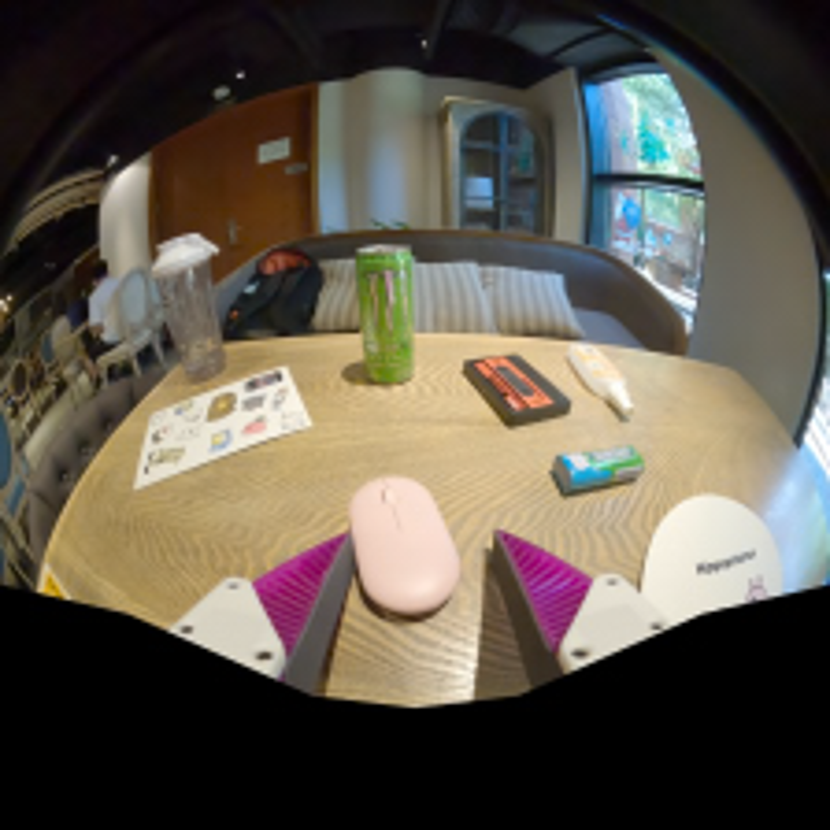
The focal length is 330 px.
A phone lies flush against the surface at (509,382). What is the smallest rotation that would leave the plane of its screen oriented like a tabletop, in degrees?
1
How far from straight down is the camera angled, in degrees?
54
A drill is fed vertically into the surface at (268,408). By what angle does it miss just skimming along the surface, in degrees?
90
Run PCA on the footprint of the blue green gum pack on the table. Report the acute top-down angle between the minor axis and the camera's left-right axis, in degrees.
87
